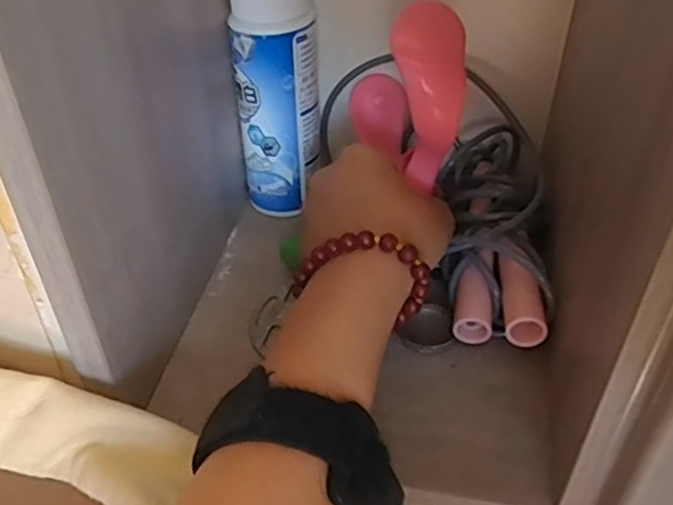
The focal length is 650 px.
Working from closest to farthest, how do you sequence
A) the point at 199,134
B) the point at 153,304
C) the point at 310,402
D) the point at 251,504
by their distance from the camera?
the point at 251,504
the point at 310,402
the point at 153,304
the point at 199,134

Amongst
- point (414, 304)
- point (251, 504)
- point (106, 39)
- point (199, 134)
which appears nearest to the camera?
point (251, 504)

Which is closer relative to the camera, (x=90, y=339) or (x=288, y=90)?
(x=90, y=339)

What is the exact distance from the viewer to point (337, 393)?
214mm

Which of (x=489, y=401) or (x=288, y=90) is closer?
(x=489, y=401)

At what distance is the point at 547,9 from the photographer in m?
0.380

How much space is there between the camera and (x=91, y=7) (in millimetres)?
230

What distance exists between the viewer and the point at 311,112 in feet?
1.282

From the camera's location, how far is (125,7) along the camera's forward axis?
255mm

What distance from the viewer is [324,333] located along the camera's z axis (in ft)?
0.740

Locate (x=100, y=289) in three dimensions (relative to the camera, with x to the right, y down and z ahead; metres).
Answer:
(-0.096, 0.015, 0.257)

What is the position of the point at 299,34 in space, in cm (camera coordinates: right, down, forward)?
(-2.1, -11.7, 35.6)

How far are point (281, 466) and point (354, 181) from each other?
0.163 metres

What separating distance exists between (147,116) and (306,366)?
0.141 m

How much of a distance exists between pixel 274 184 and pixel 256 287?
7.4 cm

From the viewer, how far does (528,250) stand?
1.134 ft

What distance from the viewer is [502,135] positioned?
417mm

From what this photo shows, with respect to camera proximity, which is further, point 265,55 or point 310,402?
point 265,55

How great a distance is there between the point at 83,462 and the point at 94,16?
0.576 ft

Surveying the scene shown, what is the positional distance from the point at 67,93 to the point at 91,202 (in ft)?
0.138

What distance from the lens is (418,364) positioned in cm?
33.1

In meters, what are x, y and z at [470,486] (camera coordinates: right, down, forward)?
(0.056, 0.099, 0.280)
